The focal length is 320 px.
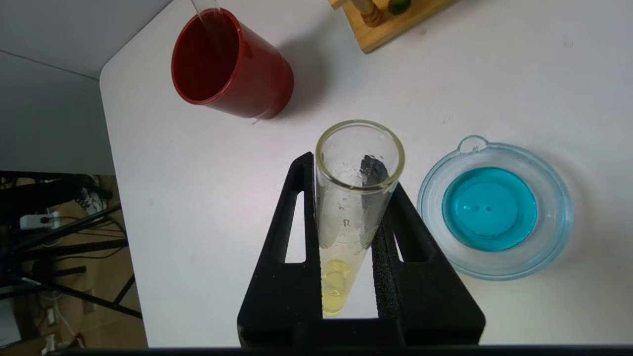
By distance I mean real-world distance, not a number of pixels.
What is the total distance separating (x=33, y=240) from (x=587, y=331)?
56.88 inches

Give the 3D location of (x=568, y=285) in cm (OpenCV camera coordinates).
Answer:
(17.4, 7.5, 21.6)

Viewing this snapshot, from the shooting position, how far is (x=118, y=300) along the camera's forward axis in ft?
4.266

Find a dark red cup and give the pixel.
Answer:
(230, 64)

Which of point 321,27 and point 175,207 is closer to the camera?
point 321,27

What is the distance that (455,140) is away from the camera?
25.7cm

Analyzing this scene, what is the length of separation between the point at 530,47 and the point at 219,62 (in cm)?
27.0

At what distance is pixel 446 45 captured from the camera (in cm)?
26.5

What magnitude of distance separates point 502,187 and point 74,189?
2041 mm

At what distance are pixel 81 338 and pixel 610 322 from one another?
2401 mm

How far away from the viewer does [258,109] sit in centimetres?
30.5

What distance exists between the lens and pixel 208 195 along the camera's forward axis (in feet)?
1.240

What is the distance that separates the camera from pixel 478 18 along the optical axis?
0.256 meters

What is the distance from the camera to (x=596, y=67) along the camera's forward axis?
0.218 m

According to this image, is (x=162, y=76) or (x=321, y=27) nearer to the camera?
(x=321, y=27)

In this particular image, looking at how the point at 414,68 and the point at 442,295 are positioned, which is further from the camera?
the point at 414,68

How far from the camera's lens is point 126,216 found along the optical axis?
448 mm

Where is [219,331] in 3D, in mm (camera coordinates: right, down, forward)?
(-105, 175, 356)
